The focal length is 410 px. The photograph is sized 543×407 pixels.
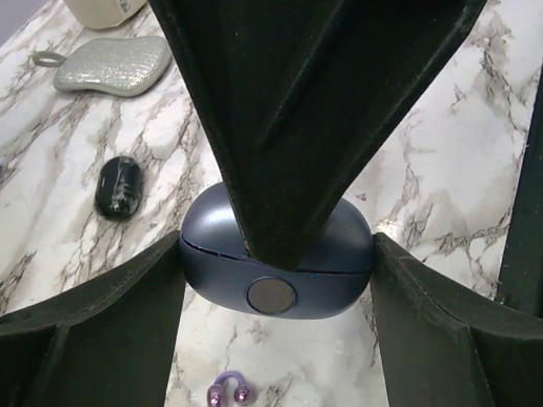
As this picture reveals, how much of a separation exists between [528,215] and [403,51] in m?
0.26

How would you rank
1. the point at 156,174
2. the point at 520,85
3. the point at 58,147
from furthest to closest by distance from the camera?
the point at 58,147
the point at 156,174
the point at 520,85

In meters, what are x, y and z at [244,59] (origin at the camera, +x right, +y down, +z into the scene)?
(-0.006, -0.030, 0.086)

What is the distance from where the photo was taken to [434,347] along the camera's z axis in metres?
0.08

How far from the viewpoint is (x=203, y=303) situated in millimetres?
318

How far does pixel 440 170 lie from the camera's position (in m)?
0.32

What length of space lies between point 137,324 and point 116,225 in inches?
11.79

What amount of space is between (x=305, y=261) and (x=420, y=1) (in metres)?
0.07

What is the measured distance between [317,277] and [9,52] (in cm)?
66.9

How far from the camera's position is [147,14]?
1.841ft

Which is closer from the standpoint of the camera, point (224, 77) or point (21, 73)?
point (224, 77)

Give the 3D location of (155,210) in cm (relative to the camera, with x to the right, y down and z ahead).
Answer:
(-10.4, 0.6, 37.8)

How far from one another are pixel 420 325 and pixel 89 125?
0.46m

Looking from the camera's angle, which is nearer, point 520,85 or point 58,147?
point 520,85

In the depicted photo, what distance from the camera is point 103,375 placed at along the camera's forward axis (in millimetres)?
85

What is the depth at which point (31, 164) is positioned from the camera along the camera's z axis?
18.10 inches

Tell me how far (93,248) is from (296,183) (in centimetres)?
32.3

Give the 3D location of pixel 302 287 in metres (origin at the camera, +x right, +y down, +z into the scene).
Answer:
(0.009, 0.025, 0.124)

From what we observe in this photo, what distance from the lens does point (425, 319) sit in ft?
0.27

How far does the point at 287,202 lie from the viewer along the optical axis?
103 mm

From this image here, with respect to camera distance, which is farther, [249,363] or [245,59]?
[249,363]

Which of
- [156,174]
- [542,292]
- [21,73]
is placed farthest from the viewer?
[21,73]

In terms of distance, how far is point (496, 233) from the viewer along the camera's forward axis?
0.28 meters
